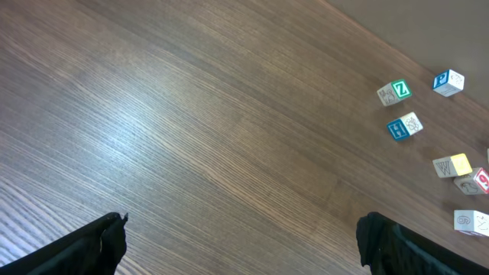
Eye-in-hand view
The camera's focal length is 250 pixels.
**Question:** Determine whether the small wooden cube located at x=452, y=166 is wider than 10 mm.
(a) Yes (b) No
**Answer:** a

**Question:** Find the distance between the small wooden cube located at x=452, y=166 and the camera.
(a) 628 mm (b) 370 mm
**Answer:** b

